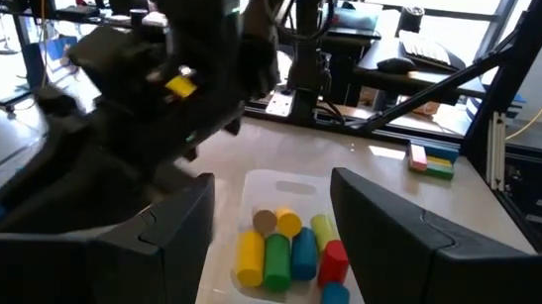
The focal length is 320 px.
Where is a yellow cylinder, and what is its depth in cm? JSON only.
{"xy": [250, 258], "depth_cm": 36.4}
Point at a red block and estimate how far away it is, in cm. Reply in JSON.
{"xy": [333, 268], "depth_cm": 34.1}
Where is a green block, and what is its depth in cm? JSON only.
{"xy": [441, 171], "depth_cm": 58.7}
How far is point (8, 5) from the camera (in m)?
2.138
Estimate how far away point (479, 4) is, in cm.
304.9
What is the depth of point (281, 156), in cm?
62.6
